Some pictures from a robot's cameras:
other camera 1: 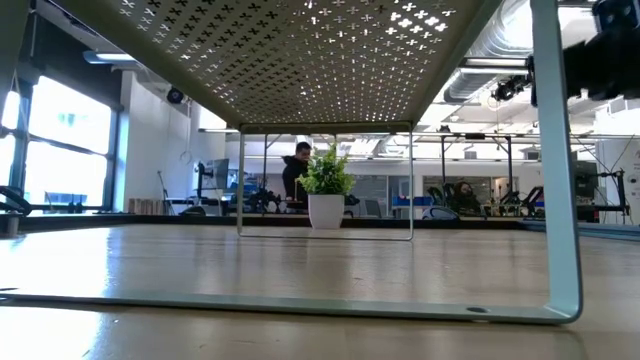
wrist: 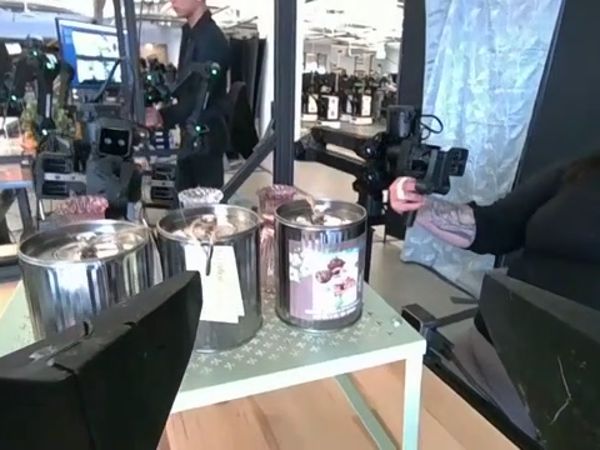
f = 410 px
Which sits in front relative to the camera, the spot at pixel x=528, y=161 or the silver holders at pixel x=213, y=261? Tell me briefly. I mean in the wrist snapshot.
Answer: The silver holders at pixel x=213, y=261, it seems.
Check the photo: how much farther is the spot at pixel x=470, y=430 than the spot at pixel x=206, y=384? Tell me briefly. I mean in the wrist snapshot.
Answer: Around 14.3 cm, I think.
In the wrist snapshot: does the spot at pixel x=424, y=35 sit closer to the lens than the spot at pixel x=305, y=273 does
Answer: No
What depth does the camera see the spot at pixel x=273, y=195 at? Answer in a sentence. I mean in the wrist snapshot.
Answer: It's 39.6 cm away.
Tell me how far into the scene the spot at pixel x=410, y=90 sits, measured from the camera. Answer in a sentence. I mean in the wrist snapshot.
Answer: Its depth is about 285.3 cm.
